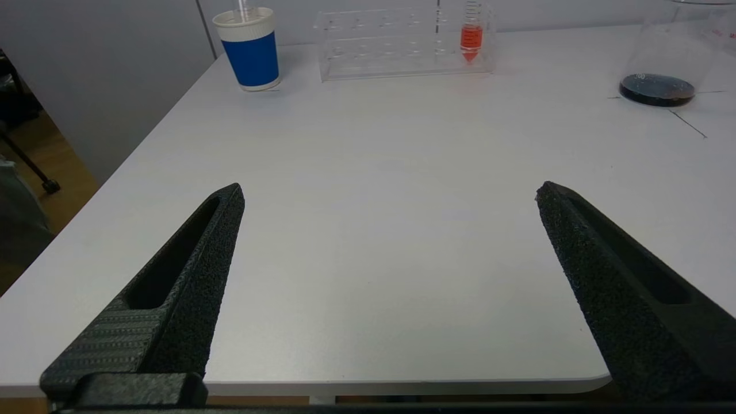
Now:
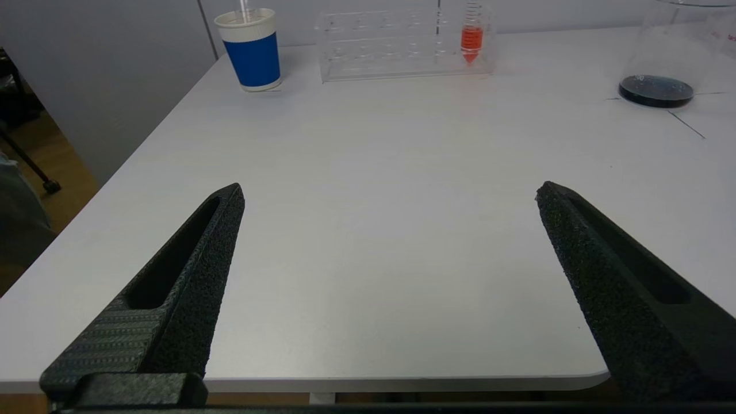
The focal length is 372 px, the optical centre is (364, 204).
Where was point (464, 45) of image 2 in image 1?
[464, 43]
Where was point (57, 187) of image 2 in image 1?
[57, 187]
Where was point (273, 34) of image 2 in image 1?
[272, 33]
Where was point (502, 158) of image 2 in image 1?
[503, 158]
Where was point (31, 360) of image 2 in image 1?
[30, 363]
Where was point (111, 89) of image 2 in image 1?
[109, 89]
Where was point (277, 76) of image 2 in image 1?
[276, 75]
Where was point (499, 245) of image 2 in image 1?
[500, 245]
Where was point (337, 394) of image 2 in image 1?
[337, 397]
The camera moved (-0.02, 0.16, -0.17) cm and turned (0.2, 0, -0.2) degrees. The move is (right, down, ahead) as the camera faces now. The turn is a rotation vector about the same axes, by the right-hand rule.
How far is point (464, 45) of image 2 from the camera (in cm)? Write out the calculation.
In image 1: (464, 43)
Lens distortion: small
With the camera's turn undone = (464, 43) rotated by (-0.2, 0, 0.2) degrees = (464, 45)
Shift in x = 464 − 464 = 0 px, too small to triangulate
Estimated depth ≈ 49.9 cm
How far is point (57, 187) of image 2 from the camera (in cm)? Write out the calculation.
In image 1: (57, 187)
Lens distortion: small
With the camera's turn undone = (57, 187) rotated by (-0.2, 0, 0.2) degrees = (57, 187)
Shift in x = 57 − 57 = 0 px, too small to triangulate
Estimated depth ≈ 164.2 cm
